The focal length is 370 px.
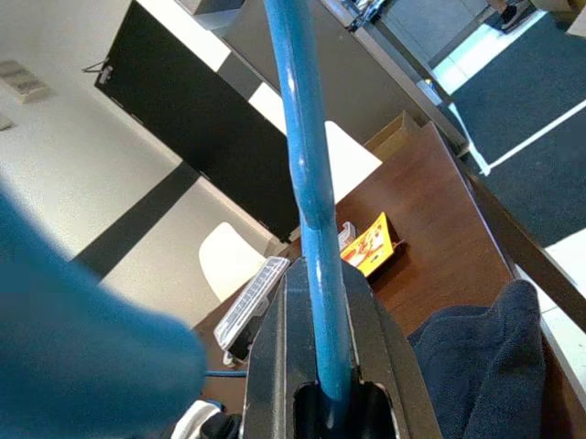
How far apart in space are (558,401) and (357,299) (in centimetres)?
16.6

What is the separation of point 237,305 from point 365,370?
1.665 feet

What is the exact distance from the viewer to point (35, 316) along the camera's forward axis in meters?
0.088

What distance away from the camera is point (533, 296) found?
0.210 m

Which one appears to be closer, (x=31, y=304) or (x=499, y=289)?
(x=31, y=304)

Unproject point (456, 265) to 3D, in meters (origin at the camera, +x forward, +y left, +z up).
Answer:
(0.305, -0.135, -0.042)

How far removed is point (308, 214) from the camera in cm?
6.2

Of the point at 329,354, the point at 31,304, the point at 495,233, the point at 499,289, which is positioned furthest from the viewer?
the point at 495,233

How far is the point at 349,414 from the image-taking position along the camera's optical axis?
0.065m

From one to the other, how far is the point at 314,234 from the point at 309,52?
0.030 m

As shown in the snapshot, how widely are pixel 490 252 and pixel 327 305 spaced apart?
0.865 feet

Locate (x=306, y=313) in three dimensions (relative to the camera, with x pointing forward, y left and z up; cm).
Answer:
(7.5, -0.3, -2.0)

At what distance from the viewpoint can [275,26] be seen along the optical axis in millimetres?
61

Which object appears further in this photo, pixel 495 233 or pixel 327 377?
pixel 495 233

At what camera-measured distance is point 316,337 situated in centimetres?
6.5

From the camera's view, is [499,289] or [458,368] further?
[499,289]

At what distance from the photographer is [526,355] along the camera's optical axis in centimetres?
18.6

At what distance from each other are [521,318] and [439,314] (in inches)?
2.80

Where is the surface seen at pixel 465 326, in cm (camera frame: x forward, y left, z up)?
(22.9, -10.7, -6.9)

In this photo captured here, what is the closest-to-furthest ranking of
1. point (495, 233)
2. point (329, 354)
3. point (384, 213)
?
point (329, 354) → point (495, 233) → point (384, 213)

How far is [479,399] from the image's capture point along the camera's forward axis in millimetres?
179

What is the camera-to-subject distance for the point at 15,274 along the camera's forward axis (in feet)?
0.275

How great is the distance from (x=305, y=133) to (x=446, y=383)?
196 mm
